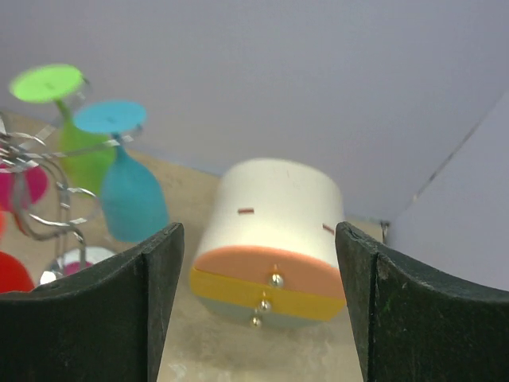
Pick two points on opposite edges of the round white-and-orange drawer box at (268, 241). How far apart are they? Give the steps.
Physical size ≈ 27.3 cm
Opposite edges: (268, 158), (268, 324)
Apparent size = 324 - 158 = 166 px
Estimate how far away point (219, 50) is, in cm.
56.9
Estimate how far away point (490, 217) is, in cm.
47.0
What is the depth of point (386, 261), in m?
0.10
